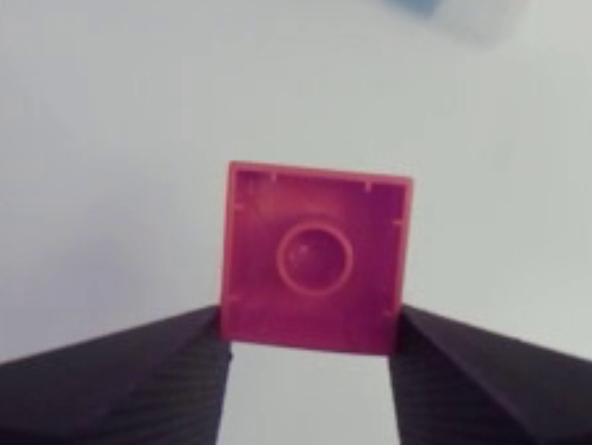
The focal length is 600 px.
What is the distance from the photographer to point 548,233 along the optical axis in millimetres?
272

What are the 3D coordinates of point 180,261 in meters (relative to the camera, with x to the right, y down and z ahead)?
(-0.056, 0.019, 0.285)

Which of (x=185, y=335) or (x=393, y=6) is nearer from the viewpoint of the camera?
(x=185, y=335)

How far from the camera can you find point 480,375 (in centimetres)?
6.2

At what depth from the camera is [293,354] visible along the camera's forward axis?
0.27 metres

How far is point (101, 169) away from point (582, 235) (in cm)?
24.8

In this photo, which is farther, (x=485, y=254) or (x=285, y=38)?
(x=285, y=38)

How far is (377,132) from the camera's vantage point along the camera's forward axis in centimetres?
29.8

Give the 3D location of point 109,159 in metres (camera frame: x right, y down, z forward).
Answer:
(-0.100, -0.032, 0.308)

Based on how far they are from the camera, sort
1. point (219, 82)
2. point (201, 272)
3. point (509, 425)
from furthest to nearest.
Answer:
point (219, 82) → point (201, 272) → point (509, 425)

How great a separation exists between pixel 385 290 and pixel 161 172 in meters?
0.22

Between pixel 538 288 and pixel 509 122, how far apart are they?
88 mm

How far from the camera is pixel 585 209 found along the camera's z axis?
0.895 ft

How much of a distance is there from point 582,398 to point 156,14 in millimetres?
338

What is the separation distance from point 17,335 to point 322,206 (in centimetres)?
23.6

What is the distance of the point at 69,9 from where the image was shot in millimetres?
348

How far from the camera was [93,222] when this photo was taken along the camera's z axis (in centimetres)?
29.6

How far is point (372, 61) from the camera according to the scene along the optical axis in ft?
1.02

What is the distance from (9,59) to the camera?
0.34 metres

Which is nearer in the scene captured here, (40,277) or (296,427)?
(296,427)

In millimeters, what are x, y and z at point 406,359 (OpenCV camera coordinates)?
(18, 23, 96)

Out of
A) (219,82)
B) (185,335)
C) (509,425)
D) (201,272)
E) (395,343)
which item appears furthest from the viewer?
(219,82)

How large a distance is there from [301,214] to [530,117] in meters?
0.23
